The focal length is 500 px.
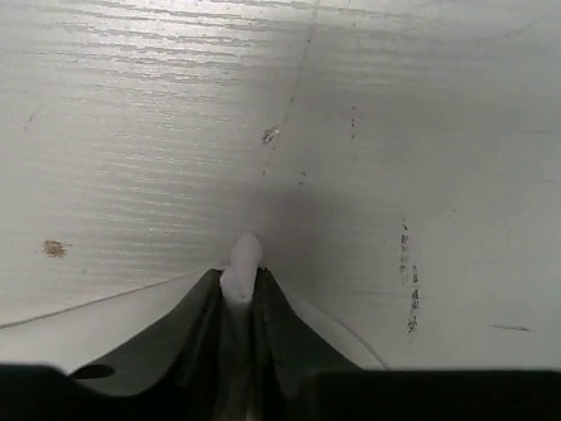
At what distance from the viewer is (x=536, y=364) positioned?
159 millimetres

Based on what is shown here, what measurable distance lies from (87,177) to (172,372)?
0.09m

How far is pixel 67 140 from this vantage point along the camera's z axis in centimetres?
13.8

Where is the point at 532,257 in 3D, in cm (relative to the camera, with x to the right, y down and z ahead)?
(7.5, 1.4, 14.9)

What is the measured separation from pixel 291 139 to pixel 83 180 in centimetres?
6.1

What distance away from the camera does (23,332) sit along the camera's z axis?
0.506 feet

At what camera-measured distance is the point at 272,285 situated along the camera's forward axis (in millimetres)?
127

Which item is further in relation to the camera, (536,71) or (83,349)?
(83,349)

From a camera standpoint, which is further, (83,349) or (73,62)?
(83,349)

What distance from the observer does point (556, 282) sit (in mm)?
151

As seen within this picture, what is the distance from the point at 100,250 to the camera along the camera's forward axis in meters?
0.15

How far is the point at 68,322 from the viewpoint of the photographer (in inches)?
6.04

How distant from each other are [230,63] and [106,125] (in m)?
0.04

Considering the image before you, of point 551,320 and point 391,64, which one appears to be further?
point 551,320

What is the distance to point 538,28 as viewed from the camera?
0.430 ft

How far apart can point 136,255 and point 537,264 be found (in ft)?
0.40

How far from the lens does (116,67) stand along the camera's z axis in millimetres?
132

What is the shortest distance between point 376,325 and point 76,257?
95 millimetres

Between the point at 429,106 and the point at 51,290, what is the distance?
0.12 meters

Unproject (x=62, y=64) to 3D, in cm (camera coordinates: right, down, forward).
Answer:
(-5.9, -3.9, 13.2)

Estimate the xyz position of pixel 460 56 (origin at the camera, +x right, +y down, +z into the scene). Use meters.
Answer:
(0.047, -0.041, 0.133)
